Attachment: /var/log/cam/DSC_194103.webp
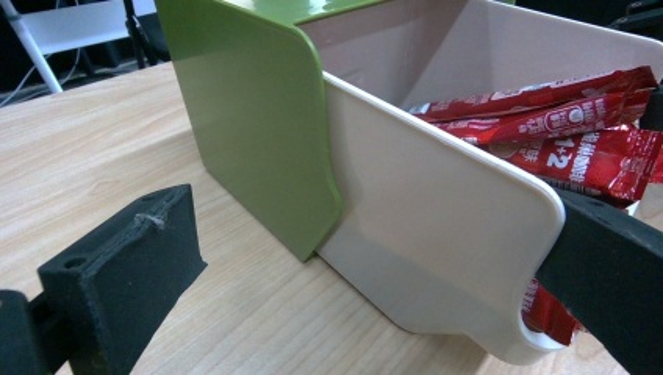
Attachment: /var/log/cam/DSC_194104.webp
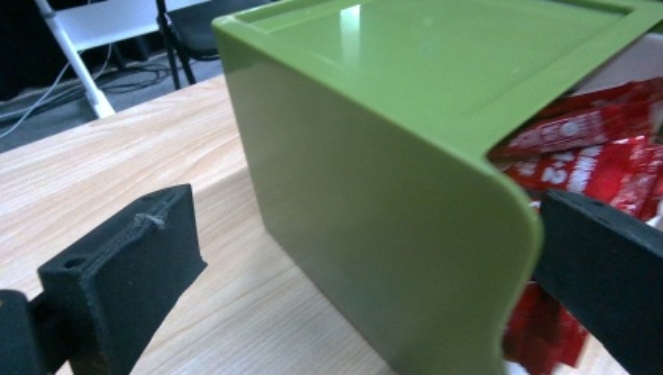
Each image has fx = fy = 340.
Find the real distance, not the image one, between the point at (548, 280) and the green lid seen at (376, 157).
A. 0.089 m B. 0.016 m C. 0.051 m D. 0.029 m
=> C
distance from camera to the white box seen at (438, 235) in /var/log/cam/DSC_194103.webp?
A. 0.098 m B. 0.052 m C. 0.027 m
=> A
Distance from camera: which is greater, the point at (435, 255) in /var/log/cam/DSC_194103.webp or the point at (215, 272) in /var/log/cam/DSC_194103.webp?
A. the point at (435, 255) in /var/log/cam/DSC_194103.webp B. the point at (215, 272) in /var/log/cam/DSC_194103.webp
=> B
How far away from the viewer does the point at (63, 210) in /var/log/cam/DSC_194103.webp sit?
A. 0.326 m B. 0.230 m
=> B
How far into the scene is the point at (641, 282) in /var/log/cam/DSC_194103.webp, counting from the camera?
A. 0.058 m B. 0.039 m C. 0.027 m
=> A
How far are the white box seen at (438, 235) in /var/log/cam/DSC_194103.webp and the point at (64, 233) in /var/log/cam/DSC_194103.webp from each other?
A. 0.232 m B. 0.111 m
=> A
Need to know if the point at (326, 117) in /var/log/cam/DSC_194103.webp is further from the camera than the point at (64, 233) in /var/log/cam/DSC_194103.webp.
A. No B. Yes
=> A
